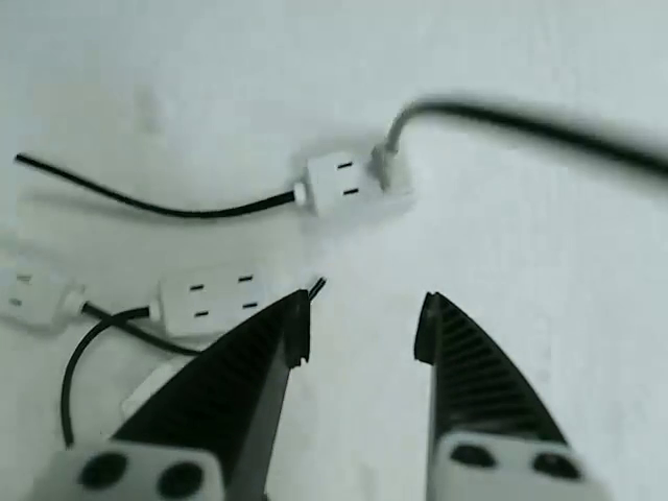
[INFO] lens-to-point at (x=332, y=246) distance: 0.223 meters
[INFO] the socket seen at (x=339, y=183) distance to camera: 0.207 meters
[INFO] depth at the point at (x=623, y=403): 0.204 meters
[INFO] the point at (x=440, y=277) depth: 0.216 meters
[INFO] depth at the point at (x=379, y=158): 0.200 meters
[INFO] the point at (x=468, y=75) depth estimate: 0.224 meters
